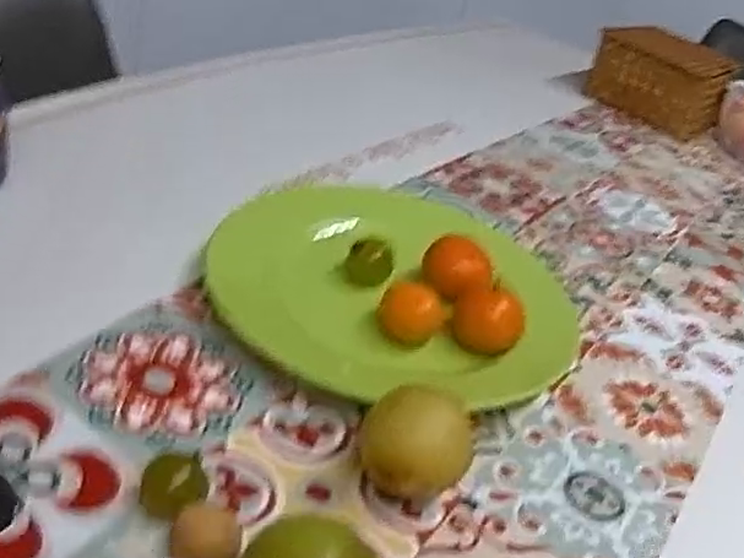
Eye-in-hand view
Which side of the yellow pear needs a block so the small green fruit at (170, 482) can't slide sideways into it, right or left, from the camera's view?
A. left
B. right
A
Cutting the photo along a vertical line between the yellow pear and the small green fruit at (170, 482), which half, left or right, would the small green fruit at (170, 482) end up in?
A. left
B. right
A
